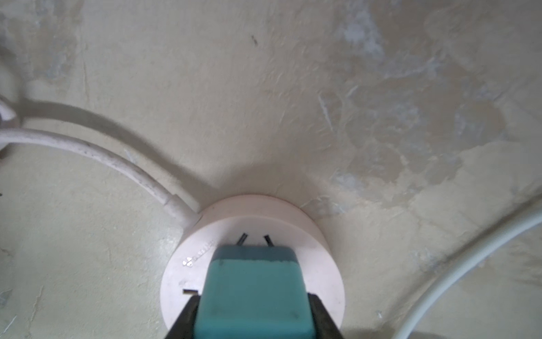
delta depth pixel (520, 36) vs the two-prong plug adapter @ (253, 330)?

5.4 centimeters

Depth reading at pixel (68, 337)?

16.2 centimeters

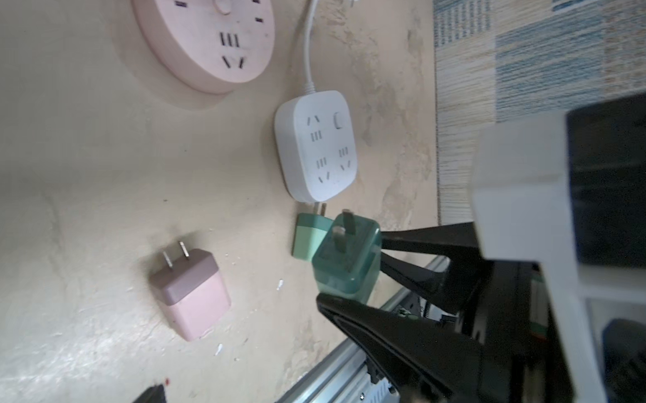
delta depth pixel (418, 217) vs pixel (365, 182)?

17.4 centimeters

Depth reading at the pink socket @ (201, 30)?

17.8 centimeters

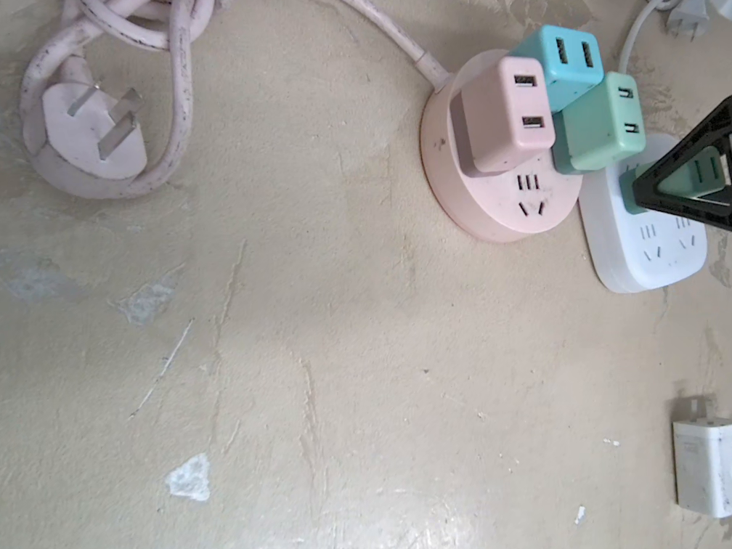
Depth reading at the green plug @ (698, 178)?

25.8 centimeters

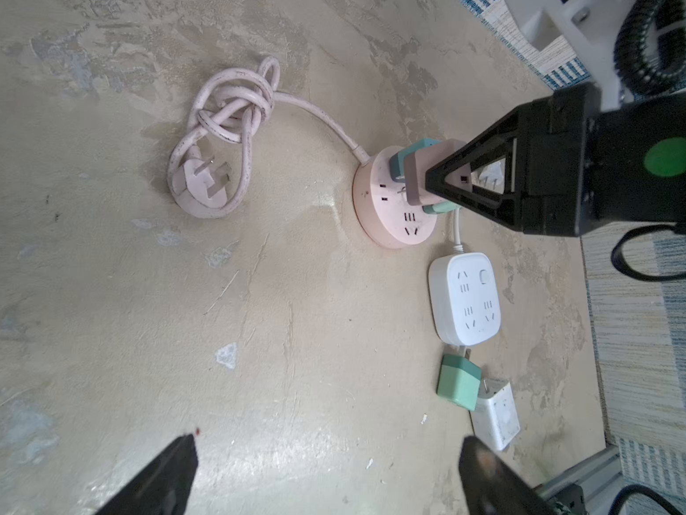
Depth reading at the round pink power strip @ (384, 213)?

29.3 centimeters

